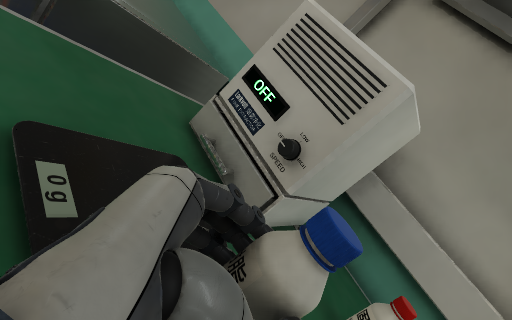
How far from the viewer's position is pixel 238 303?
0.335 ft

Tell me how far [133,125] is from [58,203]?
0.221 meters

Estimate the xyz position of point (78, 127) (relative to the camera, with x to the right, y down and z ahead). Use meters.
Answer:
(-0.215, -0.039, 0.350)

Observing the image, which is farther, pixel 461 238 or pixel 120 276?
pixel 461 238

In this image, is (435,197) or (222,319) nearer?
(222,319)

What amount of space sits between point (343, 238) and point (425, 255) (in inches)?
21.93

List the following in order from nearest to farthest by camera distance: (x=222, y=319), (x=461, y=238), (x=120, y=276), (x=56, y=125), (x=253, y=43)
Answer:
1. (x=120, y=276)
2. (x=222, y=319)
3. (x=56, y=125)
4. (x=461, y=238)
5. (x=253, y=43)

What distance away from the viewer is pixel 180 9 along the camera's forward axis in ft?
4.069

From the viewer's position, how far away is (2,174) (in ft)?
0.799

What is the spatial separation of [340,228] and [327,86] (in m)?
0.341

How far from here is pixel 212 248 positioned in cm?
20.1

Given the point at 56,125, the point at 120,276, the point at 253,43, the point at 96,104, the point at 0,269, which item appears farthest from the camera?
the point at 253,43

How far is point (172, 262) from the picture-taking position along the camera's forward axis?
9.3cm

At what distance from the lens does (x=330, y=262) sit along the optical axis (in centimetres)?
15.6

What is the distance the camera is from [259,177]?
47.7cm

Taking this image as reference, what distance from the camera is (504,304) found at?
1.844 feet

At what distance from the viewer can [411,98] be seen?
40.7 centimetres

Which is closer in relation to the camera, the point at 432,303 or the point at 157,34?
the point at 432,303

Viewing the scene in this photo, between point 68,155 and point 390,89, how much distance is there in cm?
40.4

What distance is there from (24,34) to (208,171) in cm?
32.7

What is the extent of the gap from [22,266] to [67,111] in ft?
1.129

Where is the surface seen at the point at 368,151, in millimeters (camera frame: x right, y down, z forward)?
(195, -15, 499)

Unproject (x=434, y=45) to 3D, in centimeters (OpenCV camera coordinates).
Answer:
(43.5, -27.9, 70.3)
